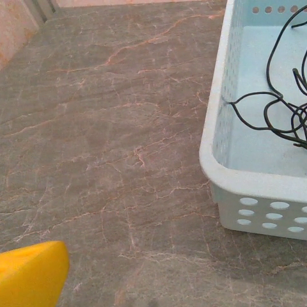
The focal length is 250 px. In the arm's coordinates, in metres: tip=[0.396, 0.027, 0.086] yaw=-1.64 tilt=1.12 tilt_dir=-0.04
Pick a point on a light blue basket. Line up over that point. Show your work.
Light blue basket: pixel (274, 192)
Spot straight below the gripper: (199, 287)
Error right in the image ~ 0.032 m
Error up in the image ~ 0.016 m
Image right, in the arm's axes = (cos(yaw), sin(yaw)) = (cos(-1.64), sin(-1.64)) = (-0.069, -0.998)
Image up, in the arm's axes = (-sin(yaw), cos(yaw)) = (0.998, -0.069)
Move = error right * image right + error up * image up = 0.032 * (-0.069, -0.998) + 0.016 * (0.998, -0.069) = (0.014, -0.033) m
Target = tip + move = (0.396, 0.027) + (0.014, -0.033) = (0.410, -0.006) m
Length of the move = sqrt(0.014**2 + (-0.033)**2) = 0.036 m
Already lined up (within 0.02 m)? 0.036 >= 0.02, so no
